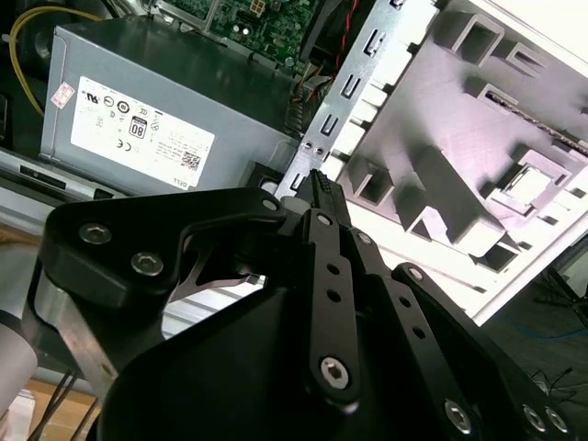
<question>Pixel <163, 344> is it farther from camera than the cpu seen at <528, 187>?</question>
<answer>nope</answer>
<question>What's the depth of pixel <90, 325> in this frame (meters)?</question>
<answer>0.071 m</answer>
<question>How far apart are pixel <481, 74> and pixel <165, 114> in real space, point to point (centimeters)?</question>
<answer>28.3 cm</answer>
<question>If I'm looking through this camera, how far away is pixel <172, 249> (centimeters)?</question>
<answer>8.3 cm</answer>
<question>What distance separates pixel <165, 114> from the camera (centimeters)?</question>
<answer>20.4 cm</answer>
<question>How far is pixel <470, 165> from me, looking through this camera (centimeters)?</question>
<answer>37.7 cm</answer>
